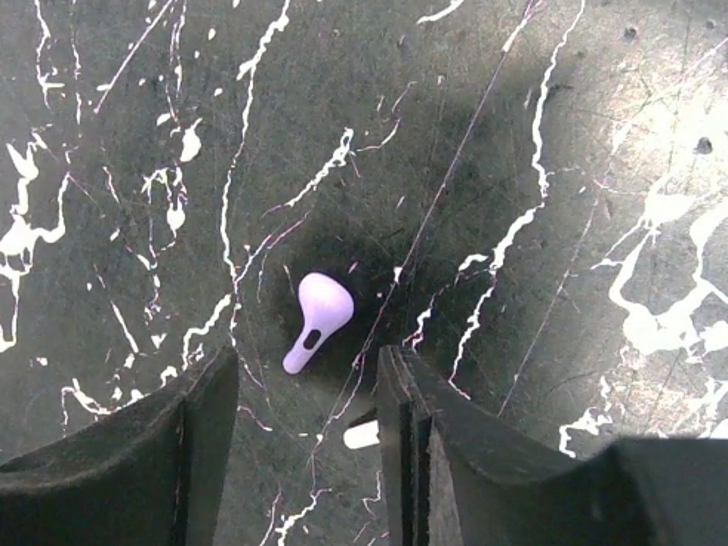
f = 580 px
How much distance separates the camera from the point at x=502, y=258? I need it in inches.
Maybe 5.9 inches.
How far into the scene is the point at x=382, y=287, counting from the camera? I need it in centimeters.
Roughly 16.1 centimeters from the viewpoint.
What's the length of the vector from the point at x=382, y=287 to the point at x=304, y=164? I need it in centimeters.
Best guess: 4.0 centimeters.
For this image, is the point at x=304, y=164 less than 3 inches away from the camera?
no
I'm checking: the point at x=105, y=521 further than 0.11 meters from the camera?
no
